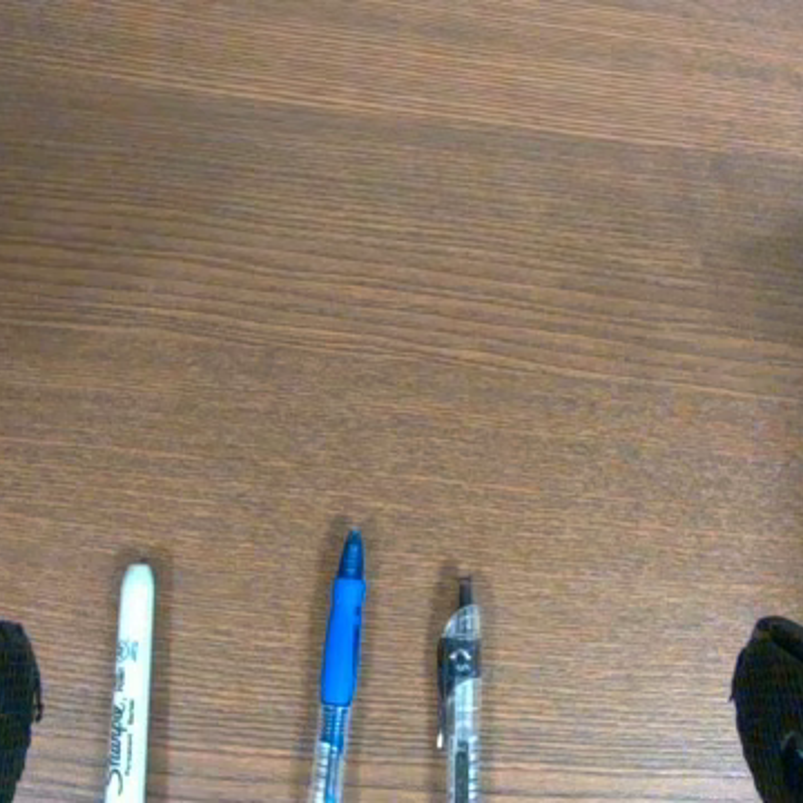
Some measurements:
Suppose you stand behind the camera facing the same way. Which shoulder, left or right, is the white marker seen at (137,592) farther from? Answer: right
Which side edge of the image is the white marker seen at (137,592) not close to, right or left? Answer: right
